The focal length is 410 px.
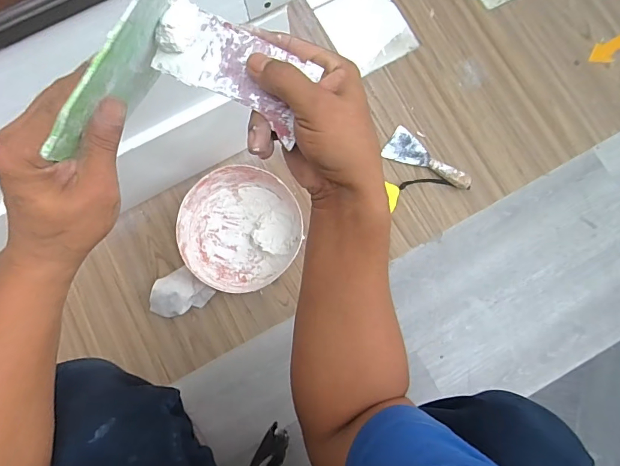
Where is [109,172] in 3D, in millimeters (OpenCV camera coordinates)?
(-138, -42, 282)

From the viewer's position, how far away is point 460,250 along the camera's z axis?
71.6cm

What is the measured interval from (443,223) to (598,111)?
1.175ft

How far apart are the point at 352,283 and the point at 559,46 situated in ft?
2.447

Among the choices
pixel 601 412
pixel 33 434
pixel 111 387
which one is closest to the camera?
pixel 33 434

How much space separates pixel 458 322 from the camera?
2.280 feet

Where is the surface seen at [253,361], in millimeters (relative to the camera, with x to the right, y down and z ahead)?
(-93, 210, 672)

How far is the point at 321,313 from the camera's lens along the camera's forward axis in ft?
1.095

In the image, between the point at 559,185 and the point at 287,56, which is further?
the point at 559,185

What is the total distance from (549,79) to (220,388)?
811 millimetres

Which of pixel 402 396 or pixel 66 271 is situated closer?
pixel 66 271

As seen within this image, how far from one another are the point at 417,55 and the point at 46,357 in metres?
0.764

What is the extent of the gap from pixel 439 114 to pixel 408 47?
14.6 centimetres

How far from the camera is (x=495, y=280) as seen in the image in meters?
0.703

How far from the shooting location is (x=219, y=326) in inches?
27.56

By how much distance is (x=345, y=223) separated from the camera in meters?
0.309

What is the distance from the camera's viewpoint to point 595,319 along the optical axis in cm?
68.3

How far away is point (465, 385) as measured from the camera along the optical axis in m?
0.676

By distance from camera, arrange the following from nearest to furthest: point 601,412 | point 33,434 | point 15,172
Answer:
point 15,172
point 33,434
point 601,412

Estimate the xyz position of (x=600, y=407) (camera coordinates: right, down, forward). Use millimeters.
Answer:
(469, 281, 662)

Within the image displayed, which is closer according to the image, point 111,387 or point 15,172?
point 15,172

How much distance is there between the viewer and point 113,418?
0.346m

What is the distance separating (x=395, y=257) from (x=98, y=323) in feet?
1.716
